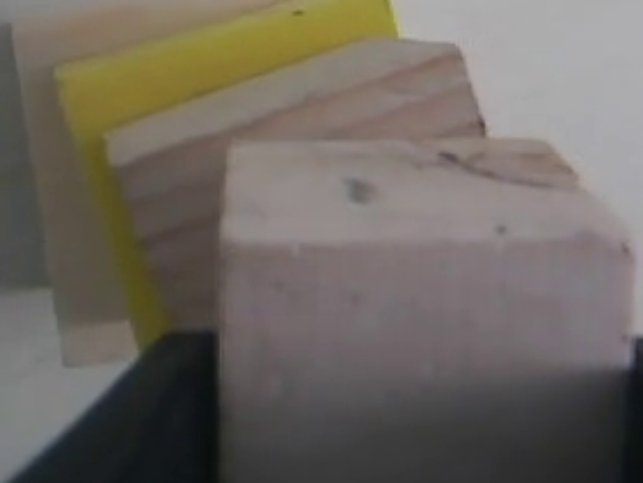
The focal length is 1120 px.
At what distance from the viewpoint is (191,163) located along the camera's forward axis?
14.6 centimetres

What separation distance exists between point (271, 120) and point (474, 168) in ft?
0.113

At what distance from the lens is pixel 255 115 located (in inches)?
5.98

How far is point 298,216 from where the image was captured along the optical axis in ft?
0.361

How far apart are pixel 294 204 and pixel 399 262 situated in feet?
0.049

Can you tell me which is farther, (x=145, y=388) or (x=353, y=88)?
(x=353, y=88)

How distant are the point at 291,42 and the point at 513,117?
17.3 cm

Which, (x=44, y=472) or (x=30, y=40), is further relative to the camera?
(x=30, y=40)

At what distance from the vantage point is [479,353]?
0.106 meters

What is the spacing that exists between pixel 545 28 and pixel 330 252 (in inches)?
10.47

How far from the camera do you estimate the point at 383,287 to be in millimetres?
104

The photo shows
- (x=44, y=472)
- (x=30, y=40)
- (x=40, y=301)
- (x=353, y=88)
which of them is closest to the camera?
(x=44, y=472)

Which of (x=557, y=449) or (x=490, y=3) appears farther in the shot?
(x=490, y=3)

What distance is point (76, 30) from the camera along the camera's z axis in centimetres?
24.3

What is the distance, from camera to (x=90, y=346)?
25.7cm

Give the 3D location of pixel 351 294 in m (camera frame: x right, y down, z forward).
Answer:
(0.003, 0.005, 0.104)

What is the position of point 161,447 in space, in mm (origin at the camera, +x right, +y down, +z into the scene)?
(-13, 17, 97)

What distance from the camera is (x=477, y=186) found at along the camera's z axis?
11.9 centimetres

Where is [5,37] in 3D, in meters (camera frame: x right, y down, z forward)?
(-0.087, -0.057, 0.317)

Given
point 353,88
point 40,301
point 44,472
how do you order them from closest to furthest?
point 44,472, point 353,88, point 40,301

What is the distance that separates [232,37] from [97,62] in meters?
0.023

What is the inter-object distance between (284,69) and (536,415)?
93 millimetres

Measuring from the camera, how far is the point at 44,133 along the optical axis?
24.7cm
